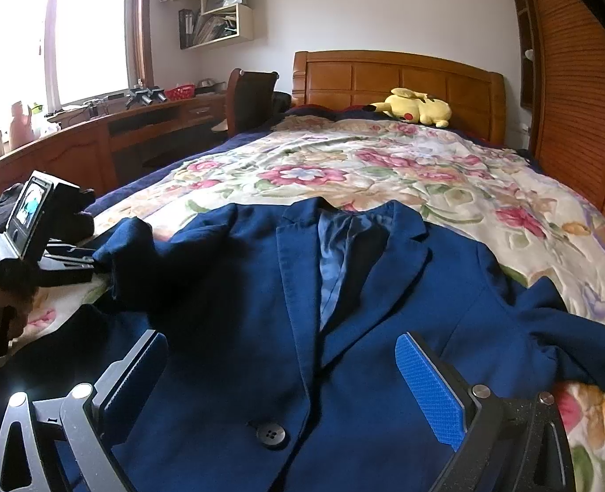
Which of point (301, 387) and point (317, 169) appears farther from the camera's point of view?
point (317, 169)

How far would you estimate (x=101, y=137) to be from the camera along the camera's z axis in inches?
37.87

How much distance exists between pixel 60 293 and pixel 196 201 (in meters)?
0.29

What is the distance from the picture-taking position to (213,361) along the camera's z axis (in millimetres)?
169

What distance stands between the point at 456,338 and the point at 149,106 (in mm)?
1560

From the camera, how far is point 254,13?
149.3 centimetres

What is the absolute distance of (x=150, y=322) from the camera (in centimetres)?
19.6

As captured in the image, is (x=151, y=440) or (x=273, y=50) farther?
(x=273, y=50)

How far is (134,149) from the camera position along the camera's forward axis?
1197 mm

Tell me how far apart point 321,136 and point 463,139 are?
28.21 inches

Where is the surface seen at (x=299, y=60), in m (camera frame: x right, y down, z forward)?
(0.005, -1.189, 1.513)

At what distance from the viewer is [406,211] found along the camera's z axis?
0.33 meters

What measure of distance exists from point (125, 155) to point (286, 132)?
0.82 metres

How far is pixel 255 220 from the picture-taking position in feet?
1.15

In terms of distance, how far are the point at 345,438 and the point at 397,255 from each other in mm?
185

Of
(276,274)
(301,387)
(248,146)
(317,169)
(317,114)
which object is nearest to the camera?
(301,387)

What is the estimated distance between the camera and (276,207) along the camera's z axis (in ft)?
1.22

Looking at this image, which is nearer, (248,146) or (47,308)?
(47,308)

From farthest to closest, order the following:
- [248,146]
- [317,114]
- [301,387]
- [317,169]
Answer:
[317,114], [248,146], [317,169], [301,387]

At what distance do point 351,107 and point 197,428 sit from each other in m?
1.59

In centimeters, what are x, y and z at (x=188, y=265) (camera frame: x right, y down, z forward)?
(-10.3, 1.7, 23.8)

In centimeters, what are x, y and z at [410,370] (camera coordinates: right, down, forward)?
(4.3, 4.8, 9.6)

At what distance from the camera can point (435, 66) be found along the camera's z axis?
121.4 centimetres
